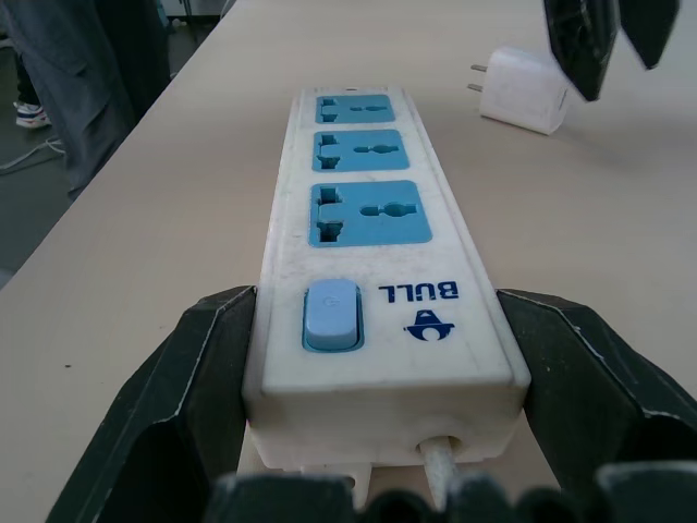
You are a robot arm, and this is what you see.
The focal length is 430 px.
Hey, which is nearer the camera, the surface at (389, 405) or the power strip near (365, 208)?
the surface at (389, 405)

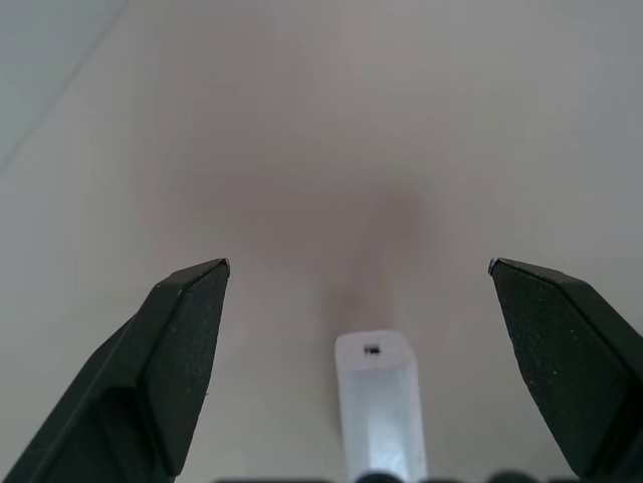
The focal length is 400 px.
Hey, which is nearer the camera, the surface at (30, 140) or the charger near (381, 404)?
the charger near (381, 404)

